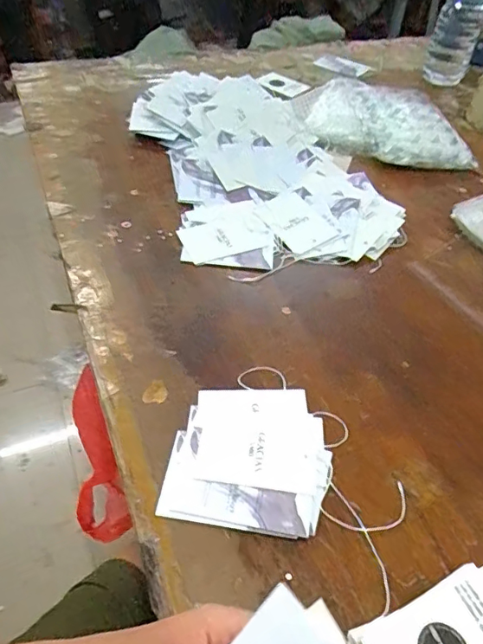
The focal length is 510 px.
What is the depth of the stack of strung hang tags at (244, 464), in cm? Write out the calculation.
Edge pixels: (168, 464), (332, 464)
Physical span ≈ 12.8 cm
Span in pixels = 332 - 168 = 164 px
Depth = focal length × physical span / span in pixels = 510 × 12.8 / 164 = 39.8 cm
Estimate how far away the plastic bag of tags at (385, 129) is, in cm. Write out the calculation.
Edge pixels: (293, 110), (464, 141)
Physical span ≈ 26.5 cm
Span in pixels = √((464 - 293)² + (141 - 110)²) = 174 px
Depth = focal length × physical span / span in pixels = 510 × 26.5 / 174 = 77.7 cm
